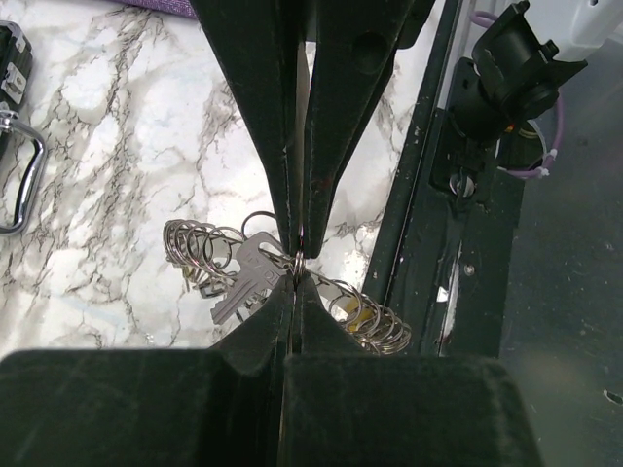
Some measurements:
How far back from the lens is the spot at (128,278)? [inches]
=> 13.3 in
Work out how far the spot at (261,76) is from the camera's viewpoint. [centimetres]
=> 8.9 cm
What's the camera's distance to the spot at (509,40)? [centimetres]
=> 33.5 cm
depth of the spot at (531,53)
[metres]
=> 0.323 m
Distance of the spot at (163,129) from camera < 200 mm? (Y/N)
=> N
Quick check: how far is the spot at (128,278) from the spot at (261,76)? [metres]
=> 0.301 m
